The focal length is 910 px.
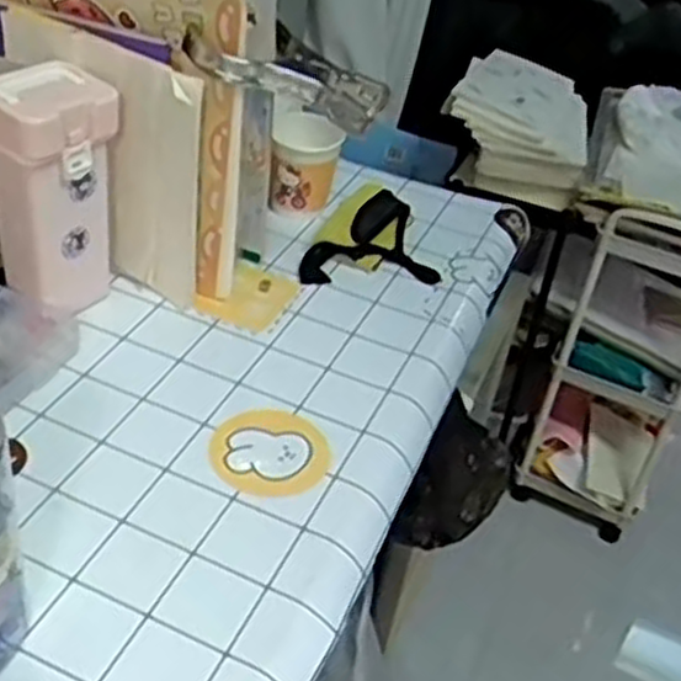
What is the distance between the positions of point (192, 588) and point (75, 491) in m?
0.102

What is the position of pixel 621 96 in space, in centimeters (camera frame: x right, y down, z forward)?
(46.0, -40.0, 151.7)

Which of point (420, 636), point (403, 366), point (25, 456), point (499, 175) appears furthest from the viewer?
point (420, 636)

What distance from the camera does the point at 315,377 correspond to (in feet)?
2.246

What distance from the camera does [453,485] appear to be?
33.14 inches

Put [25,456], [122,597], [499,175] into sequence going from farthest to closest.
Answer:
[499,175]
[25,456]
[122,597]

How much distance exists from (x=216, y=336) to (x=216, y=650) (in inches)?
10.81

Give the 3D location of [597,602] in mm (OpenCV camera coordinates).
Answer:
(460, 470, 1662)

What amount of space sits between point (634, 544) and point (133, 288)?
1.227 m

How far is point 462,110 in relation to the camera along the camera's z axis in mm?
1362

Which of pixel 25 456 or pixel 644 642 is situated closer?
pixel 25 456

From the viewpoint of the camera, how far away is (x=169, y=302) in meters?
0.728

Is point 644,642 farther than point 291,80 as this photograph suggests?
Yes

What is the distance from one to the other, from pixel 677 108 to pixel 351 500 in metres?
1.128

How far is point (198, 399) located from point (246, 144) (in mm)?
207

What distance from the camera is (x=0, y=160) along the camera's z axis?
1.986ft

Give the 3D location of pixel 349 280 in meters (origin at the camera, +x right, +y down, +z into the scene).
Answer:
(0.007, -0.052, 0.786)

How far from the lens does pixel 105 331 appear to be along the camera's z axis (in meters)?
0.692

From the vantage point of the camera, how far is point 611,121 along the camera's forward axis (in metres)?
1.455

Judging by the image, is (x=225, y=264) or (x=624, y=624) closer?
(x=225, y=264)

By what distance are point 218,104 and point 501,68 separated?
936mm

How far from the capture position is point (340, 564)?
555 mm

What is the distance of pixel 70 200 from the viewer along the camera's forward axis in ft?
2.091
